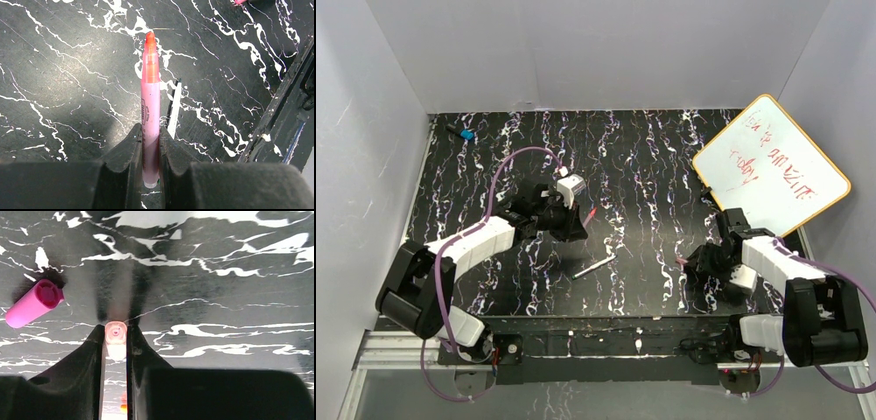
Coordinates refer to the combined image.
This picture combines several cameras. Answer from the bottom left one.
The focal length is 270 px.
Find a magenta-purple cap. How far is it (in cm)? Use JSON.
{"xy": [34, 304], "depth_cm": 10.5}
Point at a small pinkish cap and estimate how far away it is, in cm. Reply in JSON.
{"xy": [115, 331], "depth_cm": 14.1}
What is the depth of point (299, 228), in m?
0.072
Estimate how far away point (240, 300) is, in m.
0.111
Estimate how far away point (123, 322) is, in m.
0.144
